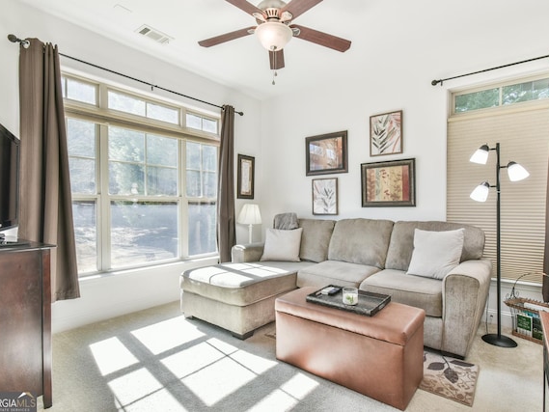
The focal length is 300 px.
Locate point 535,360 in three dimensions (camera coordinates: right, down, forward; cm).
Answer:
(189, 111, 213)

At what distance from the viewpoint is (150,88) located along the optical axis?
133 inches

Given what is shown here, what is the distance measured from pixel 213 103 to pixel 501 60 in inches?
126

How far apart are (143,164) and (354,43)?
2606mm

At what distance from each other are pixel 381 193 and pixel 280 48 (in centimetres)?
210

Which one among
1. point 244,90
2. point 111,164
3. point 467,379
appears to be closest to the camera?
point 467,379

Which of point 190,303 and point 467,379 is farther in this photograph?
point 190,303

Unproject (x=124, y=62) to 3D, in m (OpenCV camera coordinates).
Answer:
(-1.53, -1.47, 3.17)

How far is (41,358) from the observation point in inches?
66.8

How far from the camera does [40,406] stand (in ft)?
5.73

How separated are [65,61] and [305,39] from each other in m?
2.15

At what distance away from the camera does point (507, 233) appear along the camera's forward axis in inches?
111

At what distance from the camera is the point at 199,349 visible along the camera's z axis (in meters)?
2.40

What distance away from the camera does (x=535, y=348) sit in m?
2.30

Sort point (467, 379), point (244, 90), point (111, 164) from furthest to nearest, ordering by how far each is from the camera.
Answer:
point (244, 90)
point (111, 164)
point (467, 379)

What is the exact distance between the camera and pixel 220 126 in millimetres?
4172

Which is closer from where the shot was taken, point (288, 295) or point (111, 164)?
point (288, 295)

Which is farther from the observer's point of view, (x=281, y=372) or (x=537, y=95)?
(x=537, y=95)

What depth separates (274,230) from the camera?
3.77 m

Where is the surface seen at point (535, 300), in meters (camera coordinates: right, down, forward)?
(2.29, 0.83, 2.59)

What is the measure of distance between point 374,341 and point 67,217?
2637 mm

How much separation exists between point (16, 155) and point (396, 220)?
11.4 feet

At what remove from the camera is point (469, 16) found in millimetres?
2630
